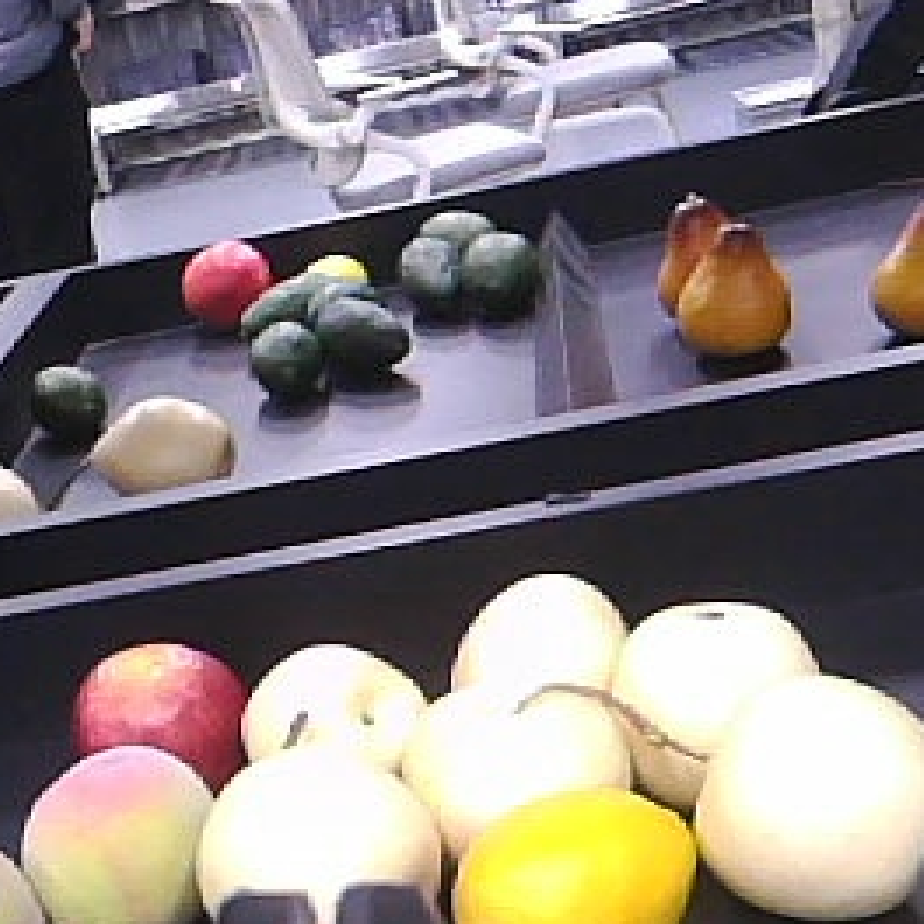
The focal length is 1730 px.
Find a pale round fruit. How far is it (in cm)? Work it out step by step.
Position in the image: (827, 778)
Opposite edges: (784, 915), (861, 683)
Size in the image = √((861 − 784)² + (915 − 683)²) = 244 px
Actual size ≈ 8.1 cm
Depth = focal length × actual size / size in the image = 1730 × 8.1 / 244 = 57.4 cm
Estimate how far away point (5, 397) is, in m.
1.334
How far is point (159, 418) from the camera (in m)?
1.083
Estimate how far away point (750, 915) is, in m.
0.594
